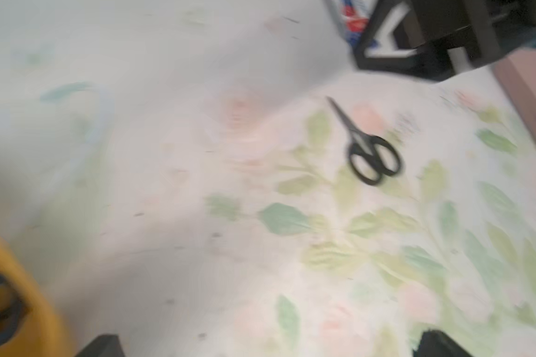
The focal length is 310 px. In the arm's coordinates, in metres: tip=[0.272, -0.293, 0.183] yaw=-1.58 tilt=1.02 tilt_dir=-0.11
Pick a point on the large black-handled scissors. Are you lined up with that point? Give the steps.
Large black-handled scissors: pixel (370, 148)
Where the gripper would land, going straight down: (235, 347)
Error right in the image ≈ 0.138 m
Error up in the image ≈ 0.176 m
Image right, in the arm's axes = (cos(yaw), sin(yaw)) = (cos(-1.58), sin(-1.58)) = (-0.009, -1.000)
Image up, in the arm's axes = (-sin(yaw), cos(yaw)) = (1.000, -0.009)
Move = error right × image right + error up × image up = 0.138 × (-0.009, -1.000) + 0.176 × (1.000, -0.009) = (0.175, -0.140) m
Target = tip + move = (0.272, -0.293) + (0.175, -0.140) = (0.447, -0.433) m
Distance to move = √(0.175² + (-0.140)²) = 0.224 m
Lined up (within 0.02 m)? 0.224 ≥ 0.02, so no
